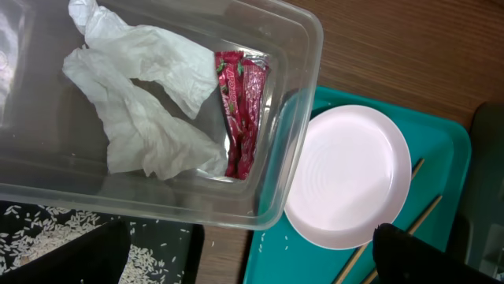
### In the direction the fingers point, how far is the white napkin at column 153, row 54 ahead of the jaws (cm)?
18.6

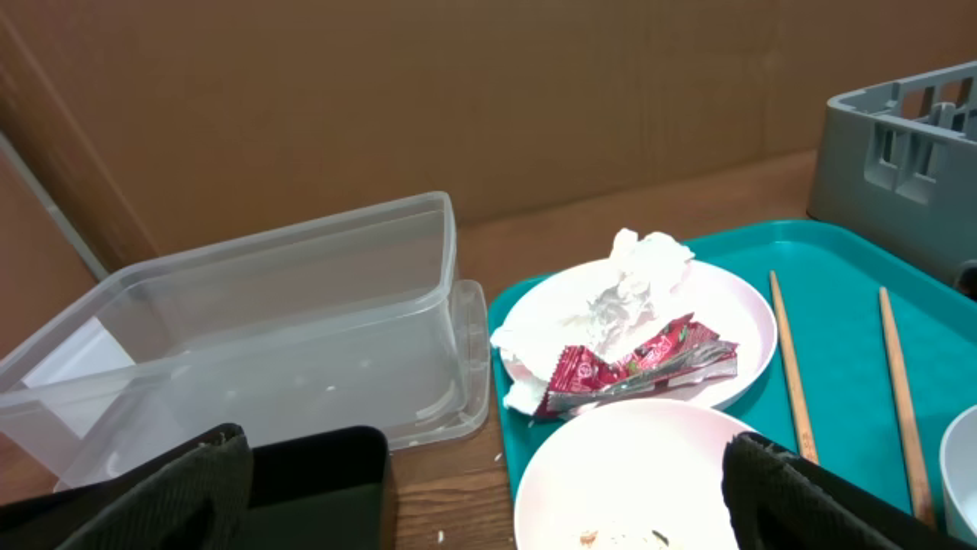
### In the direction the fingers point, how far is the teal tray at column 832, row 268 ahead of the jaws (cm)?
27.7

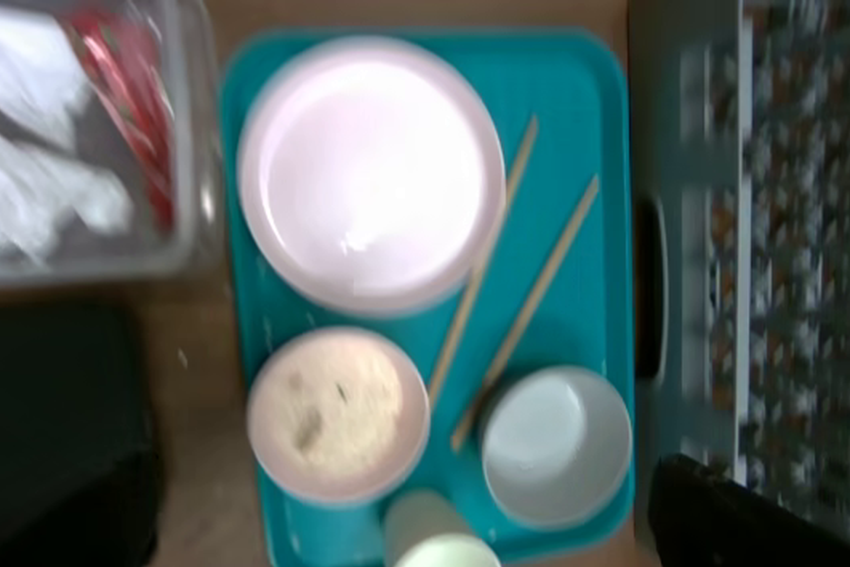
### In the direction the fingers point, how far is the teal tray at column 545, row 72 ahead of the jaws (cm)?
35.8

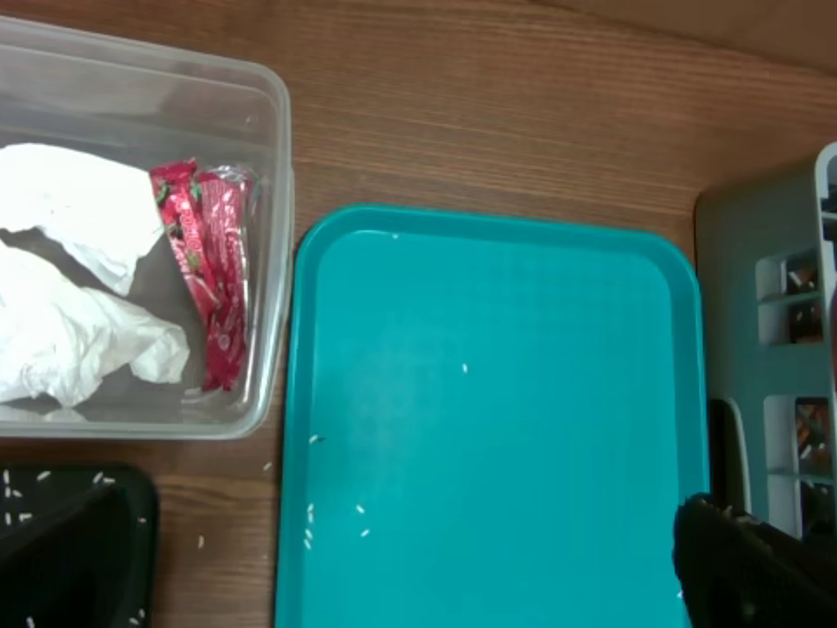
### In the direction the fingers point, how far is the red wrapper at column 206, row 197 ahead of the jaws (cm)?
25.9

